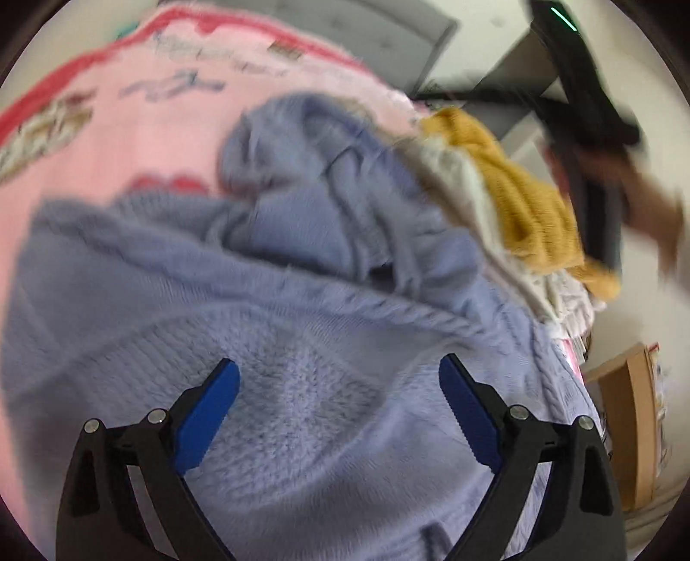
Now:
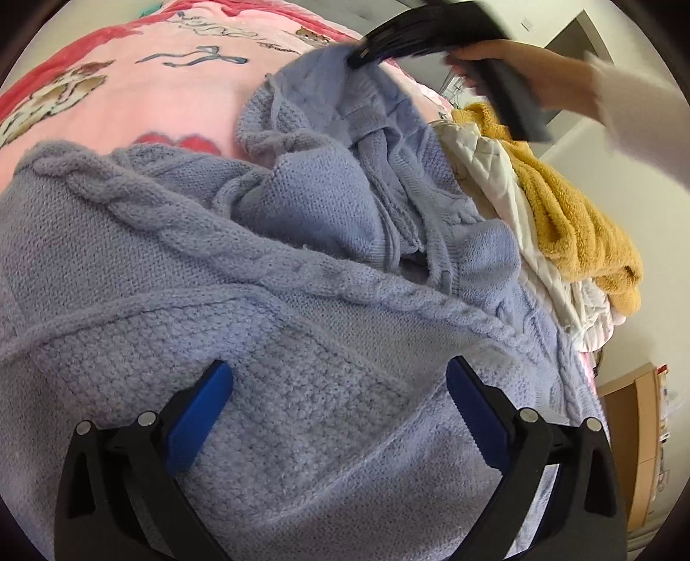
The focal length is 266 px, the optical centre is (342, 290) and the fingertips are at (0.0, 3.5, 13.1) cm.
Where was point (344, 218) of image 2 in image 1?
[319, 241]
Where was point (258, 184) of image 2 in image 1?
[244, 220]
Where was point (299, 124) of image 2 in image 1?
[275, 155]
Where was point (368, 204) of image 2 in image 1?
[338, 228]
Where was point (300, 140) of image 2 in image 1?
[276, 176]
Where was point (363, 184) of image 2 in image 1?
[333, 212]
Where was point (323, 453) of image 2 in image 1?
[318, 438]
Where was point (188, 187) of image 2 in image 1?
[184, 226]
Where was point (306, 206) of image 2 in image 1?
[286, 233]
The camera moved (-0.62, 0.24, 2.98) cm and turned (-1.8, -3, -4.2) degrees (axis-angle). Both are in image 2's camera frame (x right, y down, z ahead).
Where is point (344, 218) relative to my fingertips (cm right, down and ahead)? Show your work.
Same point in image 1: (319, 241)
Lens distortion: too large to triangulate
Depth by eye: about 14.0 cm
Right of the camera = (x - centre x) * depth / focal length = (344 - 342) * 14.0 / 266 = 0.1 cm
Down from the camera = (y - centre y) * depth / focal length = (218 - 290) * 14.0 / 266 = -3.8 cm
Offset = (right, down, depth) - fingertips = (0.1, -3.8, 14.0) - (0.0, 3.5, 13.1) = (0.1, -7.3, 0.9) cm
Would closing now pinch that exact spot? no
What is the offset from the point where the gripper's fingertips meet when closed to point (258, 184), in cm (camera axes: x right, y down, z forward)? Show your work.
Same point in image 1: (244, 220)
Lens distortion: too large to triangulate
Depth by eye: about 12.5 cm
Right of the camera: about -4.3 cm
Down from the camera: about -5.5 cm
Offset = (right, down, depth) - fingertips = (-4.3, -5.5, 12.5) - (0.0, 3.5, 13.1) = (-4.3, -9.0, -0.6) cm
Would closing now pinch that exact spot? no
